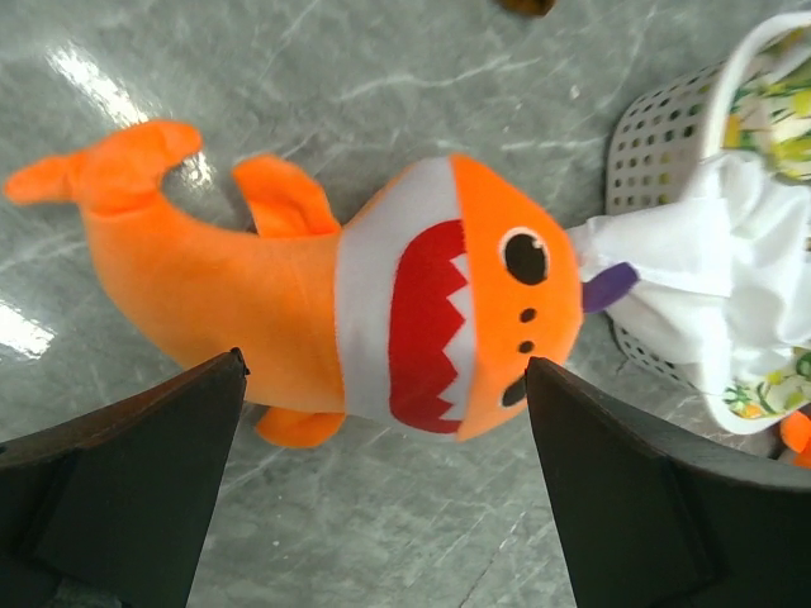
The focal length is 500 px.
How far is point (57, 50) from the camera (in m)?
0.18
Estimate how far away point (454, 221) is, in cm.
18.1
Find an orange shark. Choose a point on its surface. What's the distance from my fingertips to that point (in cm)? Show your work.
Where the fingertips would meet: pixel (384, 366), depth ≈ 14.9 cm
Orange shark: pixel (403, 317), depth ≈ 17.2 cm
Ahead = object depth − fingertip depth = 17.2 − 14.9 = 2.3 cm
Right of the fingertips ≈ 0.6 cm
Down from the fingertips ≈ -1.4 cm
Total distance = √(ahead² + right² + down²) = √(2.3² + 0.6² + (-1.4)²) = 2.8 cm
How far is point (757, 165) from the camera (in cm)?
23.4
